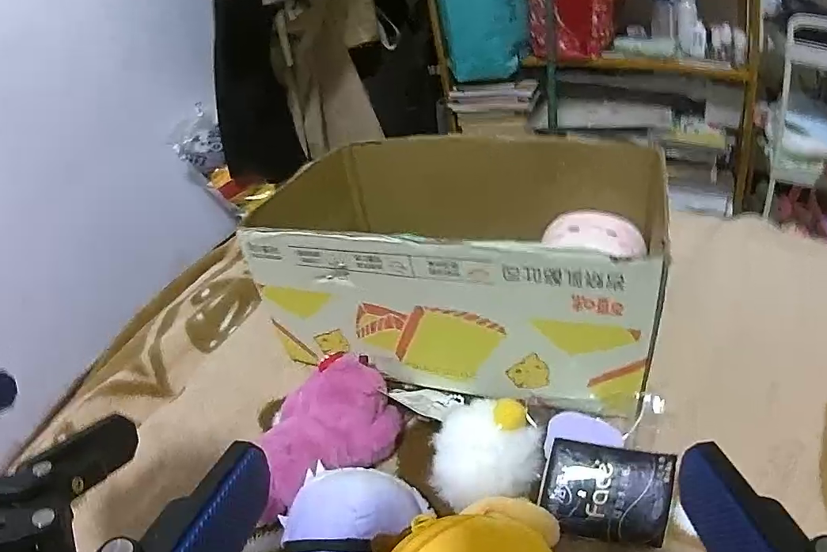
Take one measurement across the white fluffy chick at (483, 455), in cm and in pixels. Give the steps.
True size: about 5.3 cm
Opposite edges: (433, 455), (542, 455)
Apparent size = 542 - 433 = 109 px
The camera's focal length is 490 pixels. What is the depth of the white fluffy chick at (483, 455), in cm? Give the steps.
Distance from the camera = focal length * true size / apparent size = 490 * 5.3 / 109 = 23.8 cm
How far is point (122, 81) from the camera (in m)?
0.84
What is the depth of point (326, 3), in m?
0.90
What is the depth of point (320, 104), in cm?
103.4
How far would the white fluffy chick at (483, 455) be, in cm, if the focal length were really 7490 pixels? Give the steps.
Distance from the camera = focal length * true size / apparent size = 7490 * 5.3 / 109 = 364.2 cm
